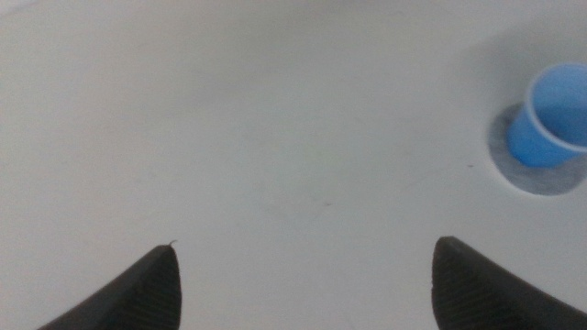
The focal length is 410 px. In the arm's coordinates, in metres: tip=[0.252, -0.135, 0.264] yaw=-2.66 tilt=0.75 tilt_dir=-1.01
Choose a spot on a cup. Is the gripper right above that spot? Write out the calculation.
Cup: pixel (553, 121)
Going straight down, the gripper lands at: (329, 303)
Gap right in the image ≈ 0.207 m
Gap up in the image ≈ 0.143 m
Image right, in the arm's axes = (cos(yaw), sin(yaw)) = (cos(-2.66), sin(-2.66)) = (-0.886, -0.463)
Image up, in the arm's axes = (-sin(yaw), cos(yaw)) = (0.463, -0.886)
Move = gap right * image right + gap up * image up = 0.207 * (-0.886, -0.463) + 0.143 * (0.463, -0.886) = (-0.117, -0.223) m
New position = tip + move = (0.252, -0.135) + (-0.117, -0.223) = (0.135, -0.358) m
Length of the move = sqrt((-0.117)^2 + (-0.223)^2) = 0.252 m
Lined up (within 0.02 m)? 0.252 >= 0.02, so no
